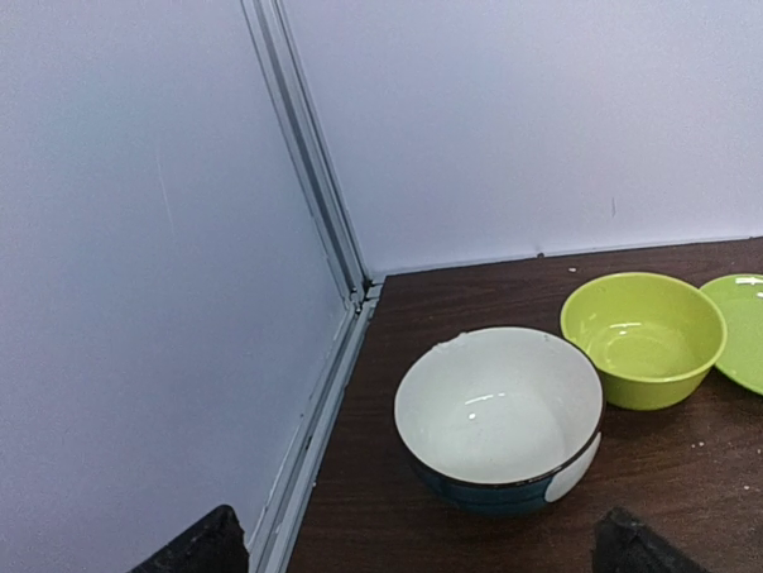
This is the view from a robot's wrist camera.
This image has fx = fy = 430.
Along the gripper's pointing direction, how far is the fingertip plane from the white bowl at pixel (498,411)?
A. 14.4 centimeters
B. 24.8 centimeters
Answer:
A
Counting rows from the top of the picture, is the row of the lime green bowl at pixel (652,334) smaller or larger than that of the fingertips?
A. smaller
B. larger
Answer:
A
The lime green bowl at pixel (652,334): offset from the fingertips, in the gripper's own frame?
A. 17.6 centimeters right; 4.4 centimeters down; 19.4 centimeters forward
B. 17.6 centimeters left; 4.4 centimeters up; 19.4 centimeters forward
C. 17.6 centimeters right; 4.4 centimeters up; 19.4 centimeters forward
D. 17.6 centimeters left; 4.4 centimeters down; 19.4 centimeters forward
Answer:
A
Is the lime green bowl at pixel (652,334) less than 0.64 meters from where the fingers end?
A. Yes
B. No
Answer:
A
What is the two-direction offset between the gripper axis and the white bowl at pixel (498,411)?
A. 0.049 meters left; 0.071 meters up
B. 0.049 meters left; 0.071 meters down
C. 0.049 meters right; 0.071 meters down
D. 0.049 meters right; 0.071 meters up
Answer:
C
